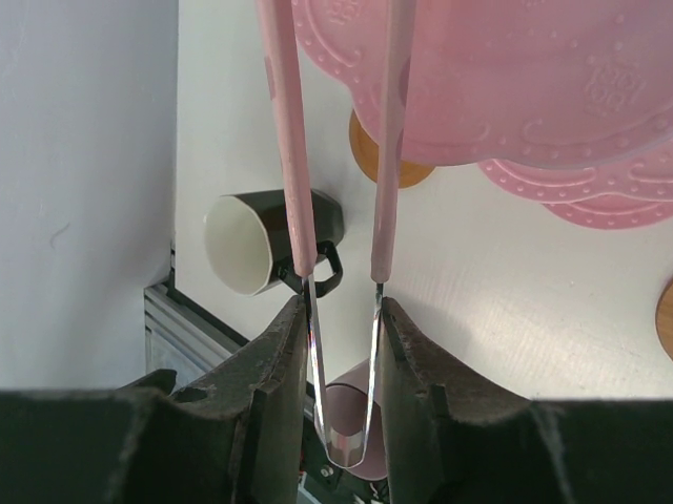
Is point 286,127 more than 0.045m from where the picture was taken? Yes
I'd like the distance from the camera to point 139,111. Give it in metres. 0.589m.
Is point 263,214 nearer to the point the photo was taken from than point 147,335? Yes
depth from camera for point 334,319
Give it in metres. Roughly 0.474m.
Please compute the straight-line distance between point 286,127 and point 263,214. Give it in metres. Close to 0.241m.
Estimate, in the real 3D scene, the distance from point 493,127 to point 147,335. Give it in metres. Looks like 0.747m.
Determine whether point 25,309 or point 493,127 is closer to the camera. The nearer one is point 493,127.
